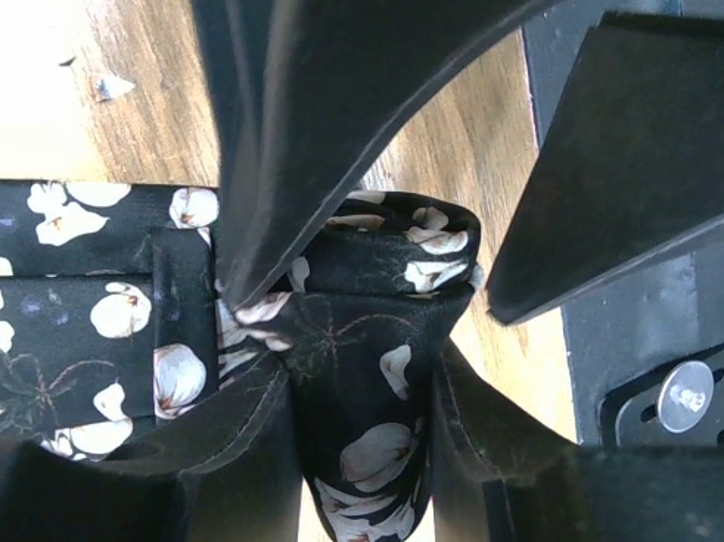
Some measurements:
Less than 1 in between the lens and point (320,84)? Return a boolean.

False

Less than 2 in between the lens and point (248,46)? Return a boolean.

False

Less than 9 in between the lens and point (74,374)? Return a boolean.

True

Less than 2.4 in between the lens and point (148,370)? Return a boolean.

False

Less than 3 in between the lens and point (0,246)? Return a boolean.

False

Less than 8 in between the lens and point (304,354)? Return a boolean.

True

